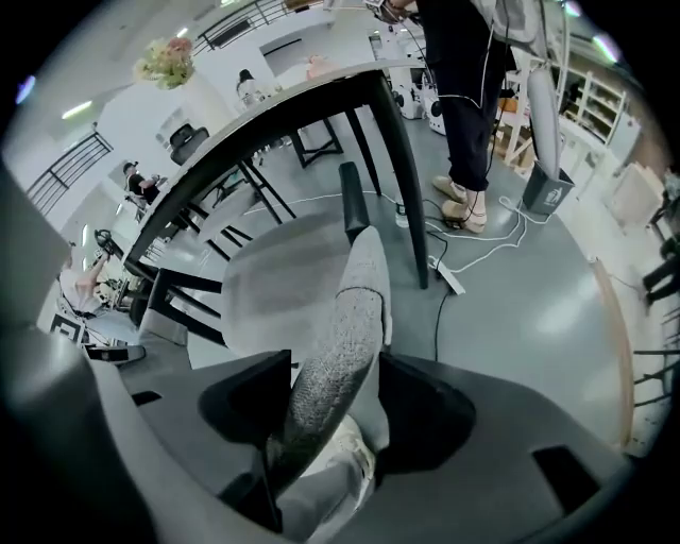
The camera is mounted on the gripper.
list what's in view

A table with dark legs, chairs, a vase of flowers, several people, a small bin, cables, a power strip, shelves, railings and the gripper.

what depth is pixel (358,167) at
Measure in mm. No need to be exact. Number only.

1252

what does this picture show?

A fisheye view from a gripper over a grey chair beside a table, in a bright room with people in the background.

How far would I have to move to get from the seat near (283,282) to the table leg near (403,181) in a straight line in mm? No need to be exact. Number only.

344

From the camera, how far is pixel (257,269) in mm? No need to be exact. Number only.

404

At what distance from the camera does pixel (472,224) appear in mm? No need to be exact. Number only.

684

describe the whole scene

The gripper is in the foreground, with a grey chair pulled up near a dark-legged table that has a vase of flowers on it. A person in dark trousers stands on the grey floor near a small bin, with white and black cables running around their feet. Other people, chairs, shelves and railings are visible further back in the bright room.

